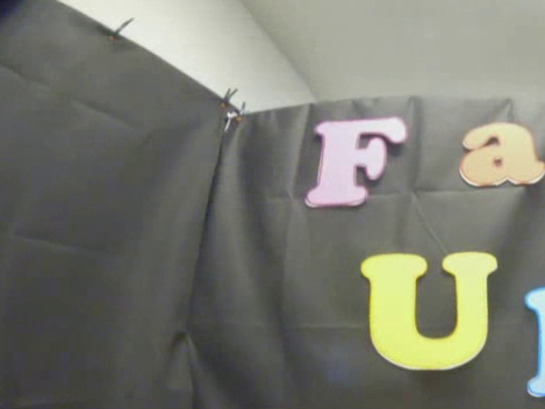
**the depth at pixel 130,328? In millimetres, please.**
approximately 933 mm

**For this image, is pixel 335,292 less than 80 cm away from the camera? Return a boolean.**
false

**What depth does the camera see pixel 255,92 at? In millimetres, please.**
approximately 2361 mm

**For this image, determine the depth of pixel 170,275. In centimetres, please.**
approximately 109.0 cm

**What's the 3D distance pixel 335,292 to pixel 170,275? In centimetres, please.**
approximately 50.7 cm

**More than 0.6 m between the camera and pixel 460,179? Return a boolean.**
true

